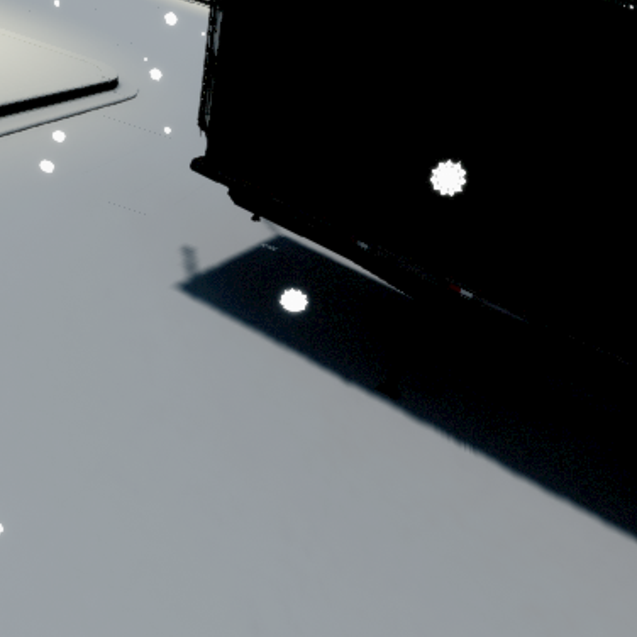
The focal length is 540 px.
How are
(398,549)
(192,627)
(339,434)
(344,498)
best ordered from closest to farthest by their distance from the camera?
1. (192,627)
2. (398,549)
3. (344,498)
4. (339,434)

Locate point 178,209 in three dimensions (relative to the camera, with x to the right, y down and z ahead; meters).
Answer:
(-1.94, -1.52, 7.68)

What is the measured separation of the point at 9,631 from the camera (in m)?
3.04

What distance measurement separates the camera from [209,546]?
12.1ft

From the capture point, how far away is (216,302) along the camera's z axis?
6.03 m

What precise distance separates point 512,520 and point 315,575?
1778 millimetres

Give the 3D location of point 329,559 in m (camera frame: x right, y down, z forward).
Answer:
(0.08, 1.68, 3.78)

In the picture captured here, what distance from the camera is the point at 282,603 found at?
3.46 metres

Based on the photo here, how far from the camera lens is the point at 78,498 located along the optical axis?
377 cm

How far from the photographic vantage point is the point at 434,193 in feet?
14.3

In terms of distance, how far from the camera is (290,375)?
5.31 m

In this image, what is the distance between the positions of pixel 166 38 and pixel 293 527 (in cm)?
1733

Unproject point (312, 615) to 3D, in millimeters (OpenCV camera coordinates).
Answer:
(-31, 1886, 3450)

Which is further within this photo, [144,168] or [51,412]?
[144,168]

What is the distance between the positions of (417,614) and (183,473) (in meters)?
1.92

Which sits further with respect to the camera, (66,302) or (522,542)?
(66,302)

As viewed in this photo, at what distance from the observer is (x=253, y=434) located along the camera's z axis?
456 cm

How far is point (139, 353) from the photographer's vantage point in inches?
200

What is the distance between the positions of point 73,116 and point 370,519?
8.82m

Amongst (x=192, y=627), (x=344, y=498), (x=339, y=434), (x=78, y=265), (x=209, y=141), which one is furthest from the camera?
(x=78, y=265)

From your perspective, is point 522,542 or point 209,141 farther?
point 209,141

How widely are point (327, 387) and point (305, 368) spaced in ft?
1.04

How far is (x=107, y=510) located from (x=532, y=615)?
304 cm
